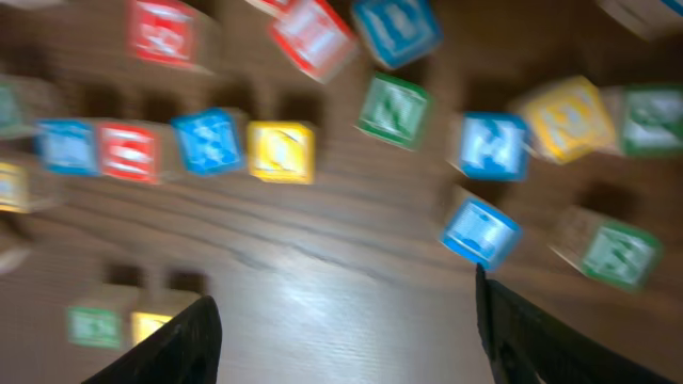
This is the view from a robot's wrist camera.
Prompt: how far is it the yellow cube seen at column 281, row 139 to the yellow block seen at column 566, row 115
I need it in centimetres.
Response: 14.2

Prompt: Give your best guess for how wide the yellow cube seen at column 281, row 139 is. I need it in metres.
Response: 0.035

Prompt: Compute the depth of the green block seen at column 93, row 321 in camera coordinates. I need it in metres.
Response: 0.221

